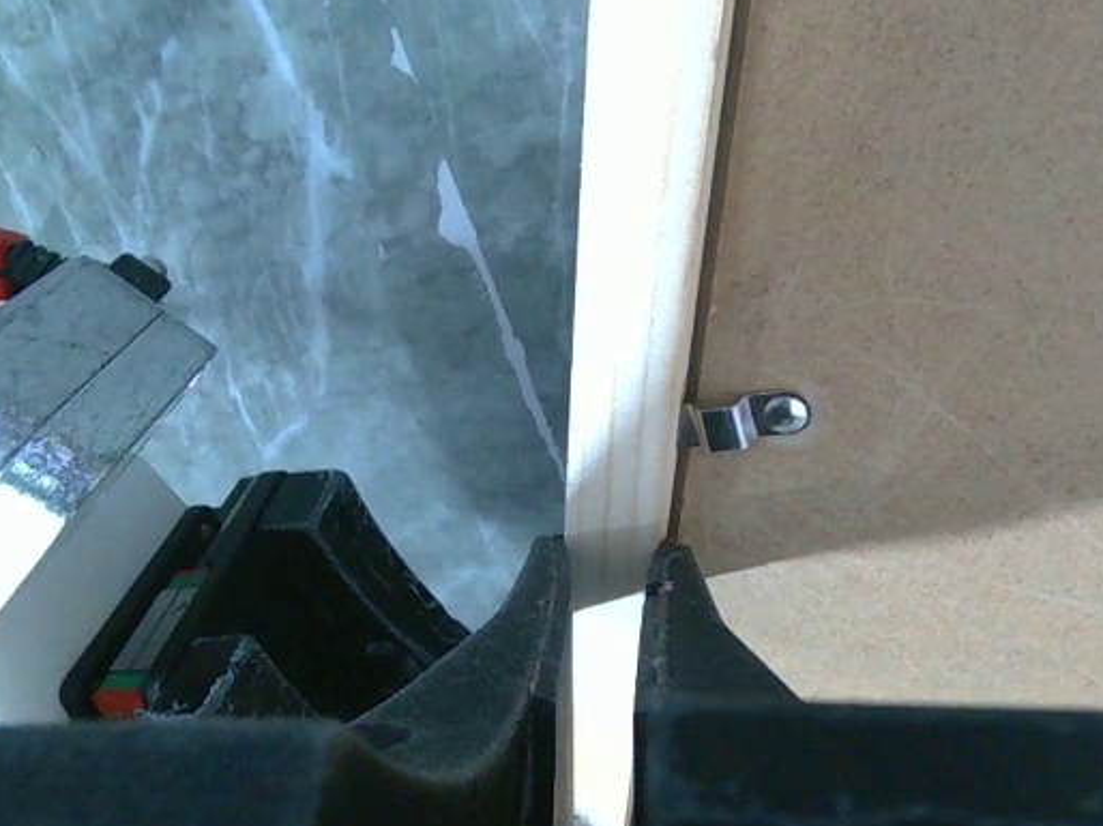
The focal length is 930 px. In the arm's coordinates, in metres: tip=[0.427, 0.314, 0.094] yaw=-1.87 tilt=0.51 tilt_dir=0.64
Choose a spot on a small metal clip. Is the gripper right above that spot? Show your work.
Small metal clip: at (719, 430)
Where the gripper would land: (629, 558)
Gap right in the image ~ 0.006 m
Gap up in the image ~ 0.012 m
Image right, in the arm's axes = (cos(yaw), sin(yaw)) = (cos(-1.87), sin(-1.87)) = (-0.295, -0.956)
Image up, in the arm's axes = (-sin(yaw), cos(yaw)) = (0.956, -0.295)
Move = gap right * image right + gap up * image up = 0.006 * (-0.295, -0.956) + 0.012 * (0.956, -0.295) = (0.010, -0.009) m
Goal = tip + move = (0.427, 0.314) + (0.010, -0.009) = (0.437, 0.305) m
Length of the move = sqrt(0.010**2 + (-0.009)**2) = 0.013 m
Lined up (within 0.02 m)? 0.013 < 0.02, so yes
